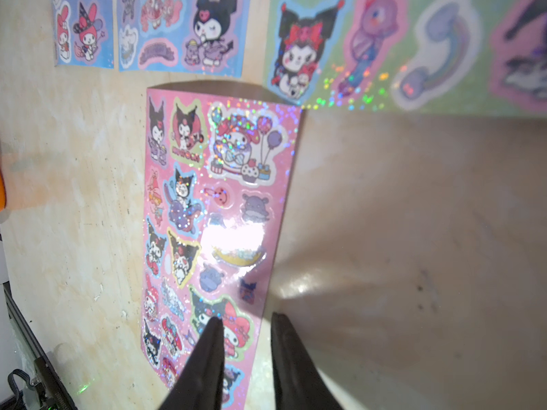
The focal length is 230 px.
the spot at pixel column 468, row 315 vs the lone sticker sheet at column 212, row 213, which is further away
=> The lone sticker sheet at column 212, row 213, it's more distant.
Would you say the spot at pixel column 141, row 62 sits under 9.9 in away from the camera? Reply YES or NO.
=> YES.
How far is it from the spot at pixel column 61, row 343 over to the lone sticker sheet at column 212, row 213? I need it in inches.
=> They're about 13.5 in apart.
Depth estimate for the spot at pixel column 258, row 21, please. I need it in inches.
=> It's about 3.0 in away.
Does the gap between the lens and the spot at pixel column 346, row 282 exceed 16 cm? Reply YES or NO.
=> NO.
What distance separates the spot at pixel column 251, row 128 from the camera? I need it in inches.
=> 3.4 in.
